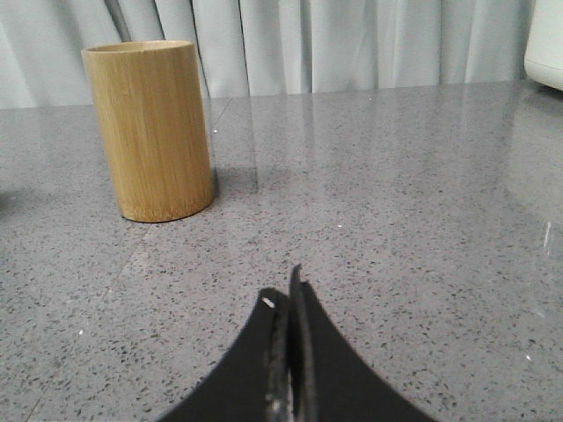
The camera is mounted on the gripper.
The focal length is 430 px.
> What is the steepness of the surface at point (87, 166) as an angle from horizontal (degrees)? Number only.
0
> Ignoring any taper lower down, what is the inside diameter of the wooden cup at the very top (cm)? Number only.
7.4
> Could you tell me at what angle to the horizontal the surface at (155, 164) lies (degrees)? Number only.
90
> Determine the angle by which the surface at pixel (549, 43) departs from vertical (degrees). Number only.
3
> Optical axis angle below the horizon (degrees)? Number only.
27
